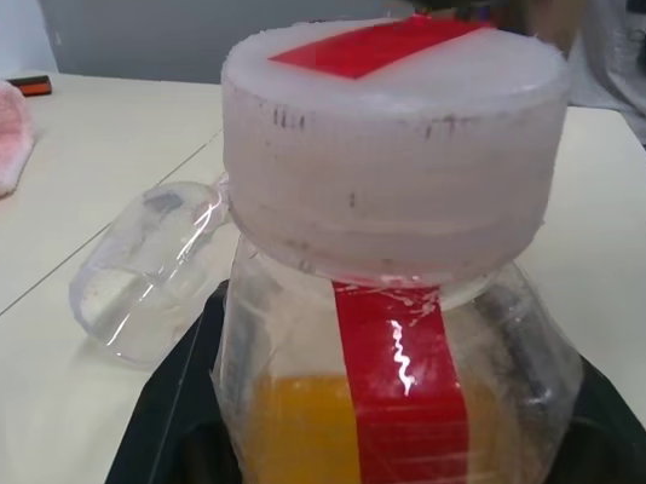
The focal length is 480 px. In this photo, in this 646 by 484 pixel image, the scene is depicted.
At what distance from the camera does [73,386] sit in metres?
0.220

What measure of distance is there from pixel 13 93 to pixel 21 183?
0.325 ft

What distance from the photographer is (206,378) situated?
66 millimetres

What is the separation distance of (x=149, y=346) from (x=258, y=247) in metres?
0.192

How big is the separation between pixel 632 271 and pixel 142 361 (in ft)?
0.946

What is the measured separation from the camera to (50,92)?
62.6 centimetres

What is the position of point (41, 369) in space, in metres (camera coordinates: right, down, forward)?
(-0.137, 0.062, 0.228)

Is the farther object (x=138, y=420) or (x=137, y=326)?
(x=137, y=326)

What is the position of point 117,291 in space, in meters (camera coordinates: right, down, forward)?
(-0.109, 0.026, 0.251)

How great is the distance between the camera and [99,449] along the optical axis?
0.194m

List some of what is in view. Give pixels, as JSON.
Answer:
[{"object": "drink", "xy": [292, 432]}, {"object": "red stripe label", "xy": [401, 396]}]

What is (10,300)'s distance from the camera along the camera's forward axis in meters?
0.271

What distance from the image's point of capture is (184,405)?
6.2 cm

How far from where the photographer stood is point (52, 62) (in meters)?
0.786

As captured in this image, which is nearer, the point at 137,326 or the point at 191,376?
the point at 191,376

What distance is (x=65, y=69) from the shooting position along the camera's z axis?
0.796m
